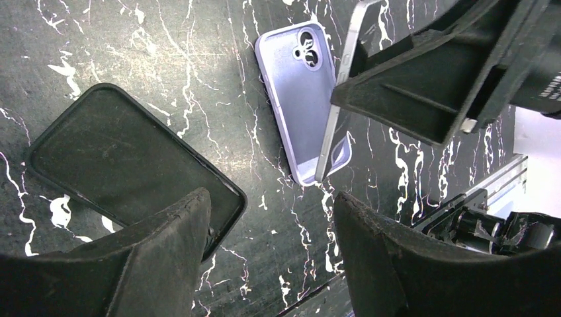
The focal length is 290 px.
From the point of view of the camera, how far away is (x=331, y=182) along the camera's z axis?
0.323 metres

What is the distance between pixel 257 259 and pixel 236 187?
0.084m

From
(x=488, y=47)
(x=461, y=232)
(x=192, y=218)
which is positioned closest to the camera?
(x=192, y=218)

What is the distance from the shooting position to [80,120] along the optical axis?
188 millimetres

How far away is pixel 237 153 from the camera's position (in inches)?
10.08

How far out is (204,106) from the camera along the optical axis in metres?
0.234

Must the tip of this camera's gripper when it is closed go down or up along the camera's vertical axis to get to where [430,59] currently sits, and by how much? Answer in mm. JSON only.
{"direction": "up", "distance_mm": 76}

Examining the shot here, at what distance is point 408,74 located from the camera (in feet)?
0.559

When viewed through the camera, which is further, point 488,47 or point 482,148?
point 482,148

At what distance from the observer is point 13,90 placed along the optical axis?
17.0 centimetres

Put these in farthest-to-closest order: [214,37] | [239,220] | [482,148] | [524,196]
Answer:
[524,196] > [482,148] > [239,220] > [214,37]

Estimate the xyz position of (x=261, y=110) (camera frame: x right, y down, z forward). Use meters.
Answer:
(-0.013, -0.047, 0.263)

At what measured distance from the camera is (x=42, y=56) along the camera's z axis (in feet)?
0.574

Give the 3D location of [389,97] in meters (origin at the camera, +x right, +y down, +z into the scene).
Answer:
(0.073, -0.041, 0.182)

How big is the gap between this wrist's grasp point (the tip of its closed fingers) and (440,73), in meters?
0.119

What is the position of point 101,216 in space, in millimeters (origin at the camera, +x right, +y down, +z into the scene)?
(-126, 40, 206)

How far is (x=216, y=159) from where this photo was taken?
247 millimetres

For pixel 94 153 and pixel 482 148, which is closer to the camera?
pixel 94 153

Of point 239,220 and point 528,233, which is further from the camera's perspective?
point 528,233

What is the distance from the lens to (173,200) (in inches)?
8.97

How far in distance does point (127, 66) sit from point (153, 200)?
0.100 metres

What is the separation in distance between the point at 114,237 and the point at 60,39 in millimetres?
163

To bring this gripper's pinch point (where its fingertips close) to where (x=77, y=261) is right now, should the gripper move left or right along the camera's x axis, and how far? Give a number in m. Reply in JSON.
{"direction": "left", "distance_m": 0.033}

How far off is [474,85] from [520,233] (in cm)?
37.5

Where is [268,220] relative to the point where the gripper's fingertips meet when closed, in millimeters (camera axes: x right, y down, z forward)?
(-5, 42, 136)

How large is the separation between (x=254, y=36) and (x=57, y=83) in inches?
5.94

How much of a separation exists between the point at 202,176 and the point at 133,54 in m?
0.104
